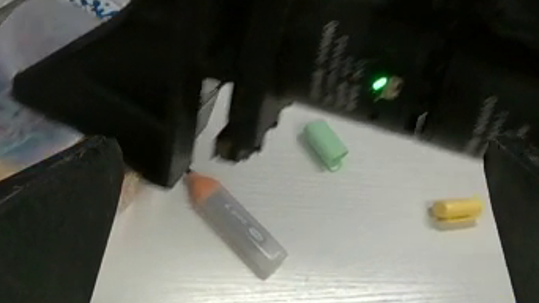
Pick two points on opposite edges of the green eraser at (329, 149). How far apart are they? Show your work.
Real size ≈ 4.4 cm
Edge pixels: (309, 123), (341, 164)
Size in pixels = sqrt((341 - 309)^2 + (164 - 123)^2) = 52 px
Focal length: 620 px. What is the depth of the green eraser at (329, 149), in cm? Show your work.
Distance = focal length * real size / size in pixels = 620 * 4.4 / 52 = 52.5 cm
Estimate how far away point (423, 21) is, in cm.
20.5
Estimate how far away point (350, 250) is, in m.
0.484
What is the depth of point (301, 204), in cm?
49.5
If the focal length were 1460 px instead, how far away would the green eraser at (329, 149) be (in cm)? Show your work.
Distance = focal length * real size / size in pixels = 1460 * 4.4 / 52 = 123.5 cm
